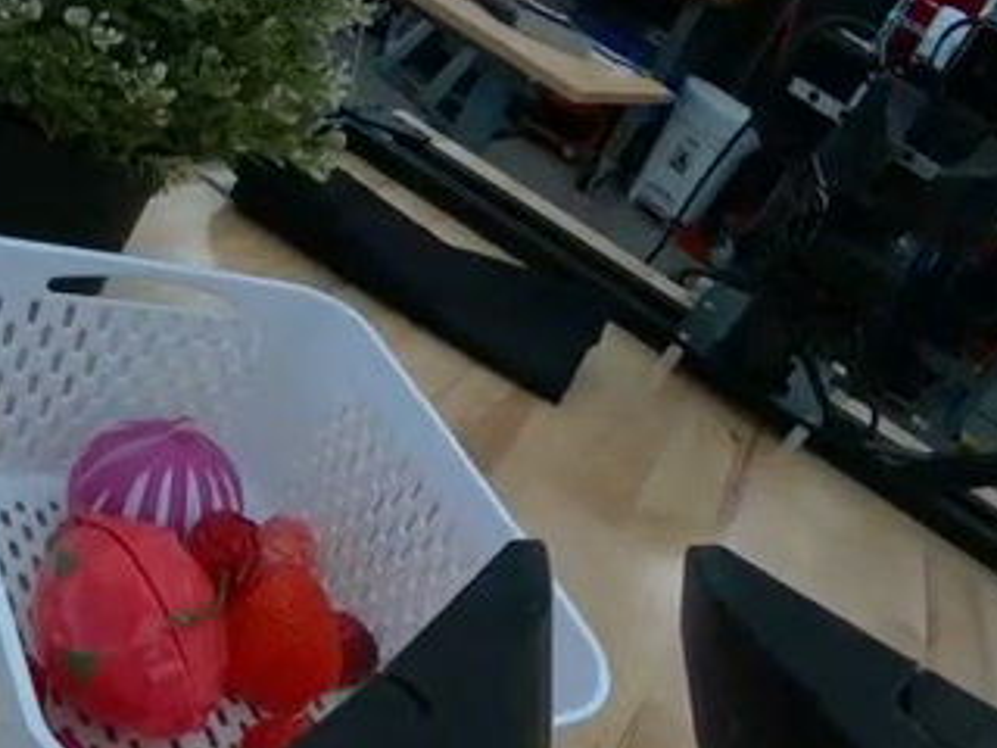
Operator: In the gripper's own frame, where vertically is the produce at [126, 606] compared with the gripper's line of pointing, in centimeters?
Robot: It's 7.7cm down.
Operator: To get my fingers lined up with the produce at [126, 606], which way and how far do I move sideways, in centimeters?
Robot: Estimate: 11.4cm left.
Operator: Determine if the end effector, advanced 30cm along its pointing direction, would still be short of the basket at [244, 353]. True or false?
Robot: false
Operator: Which way is the basket at [244, 353], left or right of the gripper jaws?
Robot: Going by the photo, left.
Operator: How far is the produce at [126, 606] beyond where the jaws currently end, along the gripper axis, in centimeters?
Robot: 13.2cm.
